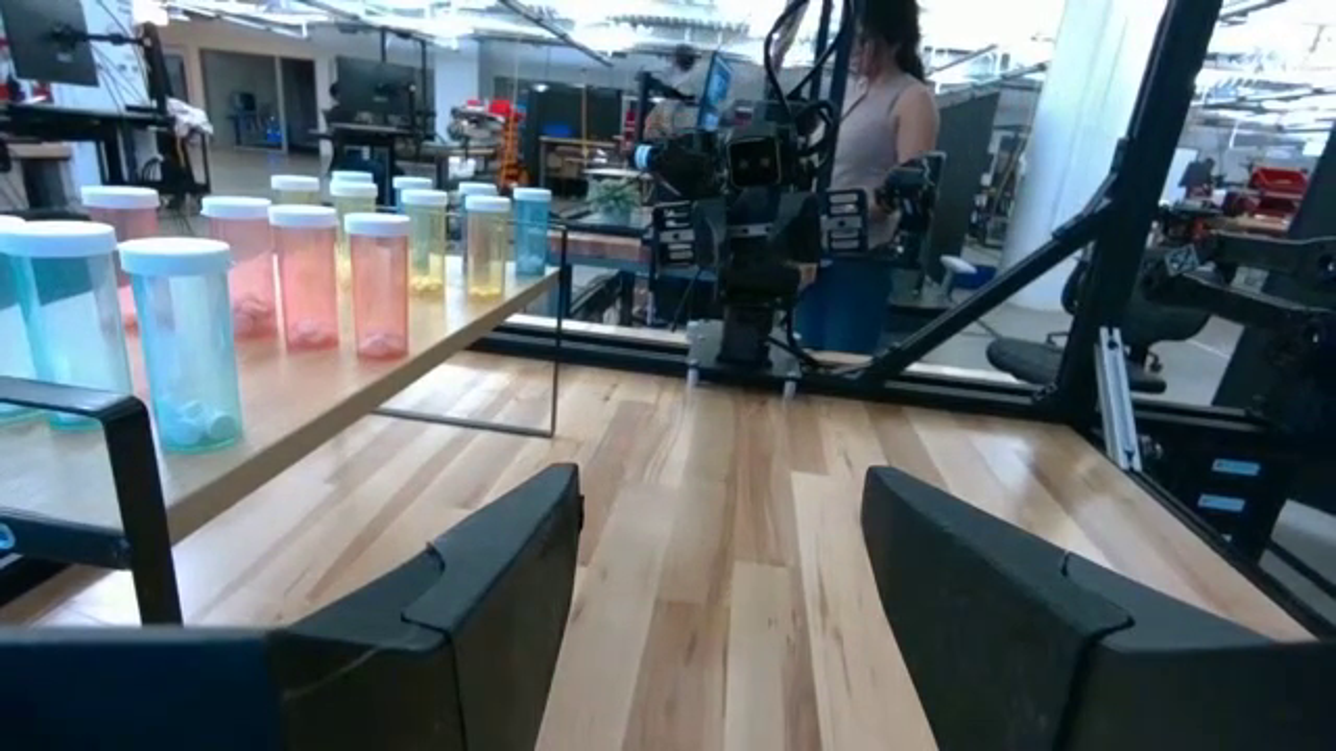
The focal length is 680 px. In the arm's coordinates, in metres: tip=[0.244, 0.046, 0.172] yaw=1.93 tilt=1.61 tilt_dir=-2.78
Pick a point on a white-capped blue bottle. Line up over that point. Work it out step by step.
White-capped blue bottle: at (178, 268)
Spot straight below the gripper: below the image
Gap right in the image ≈ -0.149 m
Gap up in the image ≈ 0.086 m
Image right, in the arm's axes = (cos(yaw), sin(yaw)) = (cos(1.93), sin(1.93)) = (-0.352, 0.936)
Image up, in the arm's axes = (-sin(yaw), cos(yaw)) = (-0.936, -0.352)
Move = gap right × image right + gap up × image up = -0.149 × (-0.352, 0.936) + 0.086 × (-0.936, -0.352) = (-0.028, -0.170) m
Goal = tip + move = (0.244, 0.046) + (-0.028, -0.170) = (0.216, -0.124) m
Length of the move = √((-0.028)² + (-0.170)²) = 0.172 m
Lined up before the move (within 0.02 m)? 0.172 ≥ 0.02, so no
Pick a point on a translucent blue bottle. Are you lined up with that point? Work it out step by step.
Translucent blue bottle: at (535, 226)
Spot straight below the gripper: below the image
Gap right in the image ≈ -0.113 m
Gap up in the image ≈ 0.399 m
Image right, in the arm's axes = (cos(yaw), sin(yaw)) = (cos(1.93), sin(1.93)) = (-0.352, 0.936)
Image up, in the arm's axes = (-sin(yaw), cos(yaw)) = (-0.936, -0.352)
Move = gap right × image right + gap up × image up = -0.113 × (-0.352, 0.936) + 0.399 × (-0.936, -0.352) = (-0.334, -0.246) m
Goal = tip + move = (0.244, 0.046) + (-0.334, -0.246) = (-0.090, -0.200) m
Length of the move = √((-0.334)² + (-0.246)²) = 0.415 m
Lined up (within 0.02 m)? 0.415 ≥ 0.02, so no
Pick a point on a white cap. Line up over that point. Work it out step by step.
White cap: at (34, 238)
Spot straight below the gripper: below the image
Gap right in the image ≈ -0.201 m
Gap up in the image ≈ 0.100 m
Image right, in the arm's axes = (cos(yaw), sin(yaw)) = (cos(1.93), sin(1.93)) = (-0.352, 0.936)
Image up, in the arm's axes = (-sin(yaw), cos(yaw)) = (-0.936, -0.352)
Move = gap right × image right + gap up × image up = -0.201 × (-0.352, 0.936) + 0.100 × (-0.936, -0.352) = (-0.023, -0.223) m
Goal = tip + move = (0.244, 0.046) + (-0.023, -0.223) = (0.221, -0.177) m
Length of the move = √((-0.023)² + (-0.223)²) = 0.224 m
Lined up before the move (within 0.02 m)? 0.224 ≥ 0.02, so no
